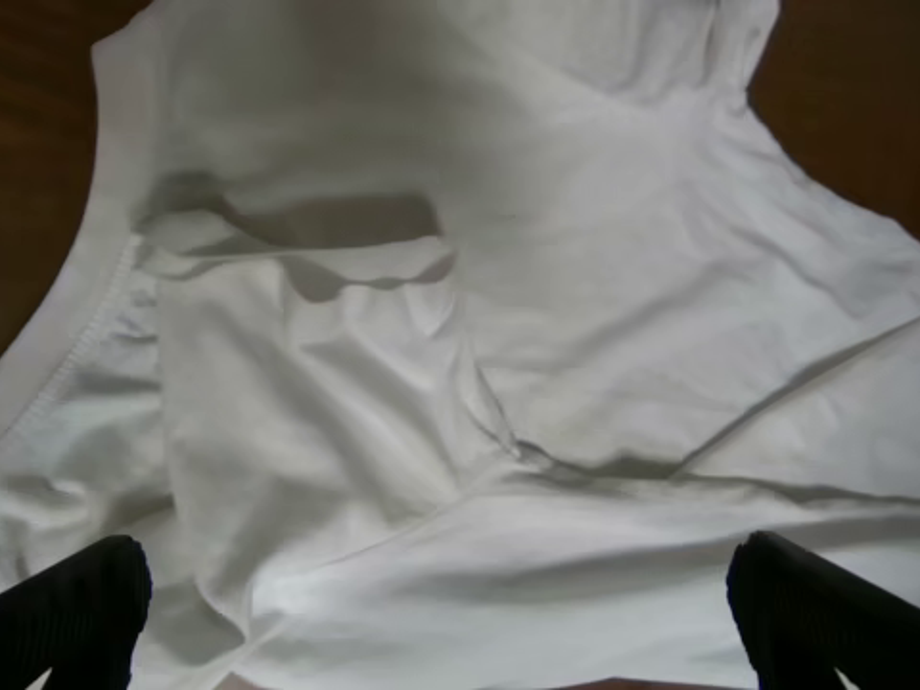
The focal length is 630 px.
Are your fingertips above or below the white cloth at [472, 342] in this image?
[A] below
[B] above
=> A
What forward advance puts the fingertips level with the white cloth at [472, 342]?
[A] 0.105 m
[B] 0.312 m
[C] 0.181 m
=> C
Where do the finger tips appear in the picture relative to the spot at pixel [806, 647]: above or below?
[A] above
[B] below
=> A
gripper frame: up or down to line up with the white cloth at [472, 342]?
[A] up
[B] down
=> B
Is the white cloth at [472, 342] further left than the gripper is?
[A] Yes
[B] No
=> B
